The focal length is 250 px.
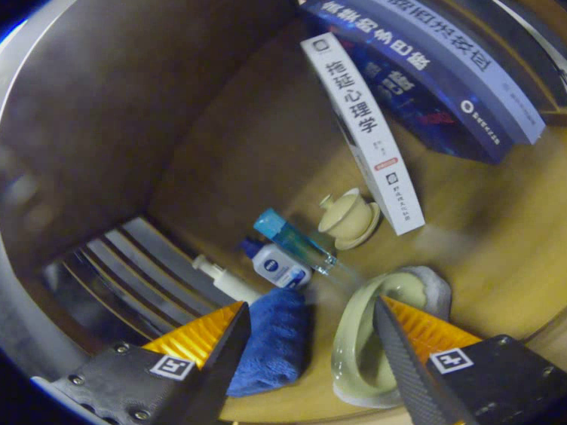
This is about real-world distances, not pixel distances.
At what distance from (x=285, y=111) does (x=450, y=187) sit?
0.956 ft

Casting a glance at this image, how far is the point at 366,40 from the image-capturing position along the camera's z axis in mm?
161

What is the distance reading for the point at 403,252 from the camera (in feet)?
0.79

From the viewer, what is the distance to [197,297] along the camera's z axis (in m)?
0.40

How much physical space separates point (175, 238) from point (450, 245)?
48.6 centimetres

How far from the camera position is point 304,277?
0.38 metres

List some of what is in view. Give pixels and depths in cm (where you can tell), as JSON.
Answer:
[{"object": "countertop", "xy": [525, 258]}, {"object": "blue cloth", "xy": [271, 337], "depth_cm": 21.6}]

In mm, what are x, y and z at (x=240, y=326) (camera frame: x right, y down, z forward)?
(-26, 74, 126)

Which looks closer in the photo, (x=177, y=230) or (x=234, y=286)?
(x=234, y=286)

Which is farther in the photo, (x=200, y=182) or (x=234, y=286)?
(x=200, y=182)

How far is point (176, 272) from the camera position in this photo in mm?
420

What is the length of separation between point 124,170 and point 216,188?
17.9 cm

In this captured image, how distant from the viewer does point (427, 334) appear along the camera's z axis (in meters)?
0.09

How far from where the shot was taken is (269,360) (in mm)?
188

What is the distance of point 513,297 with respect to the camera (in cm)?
9.2

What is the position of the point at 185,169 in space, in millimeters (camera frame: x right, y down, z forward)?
(-194, -95, 450)

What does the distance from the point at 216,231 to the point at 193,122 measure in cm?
24.8

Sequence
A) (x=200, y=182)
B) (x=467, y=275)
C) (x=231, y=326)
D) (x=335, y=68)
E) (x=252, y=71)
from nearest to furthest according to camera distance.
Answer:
1. (x=231, y=326)
2. (x=467, y=275)
3. (x=335, y=68)
4. (x=252, y=71)
5. (x=200, y=182)
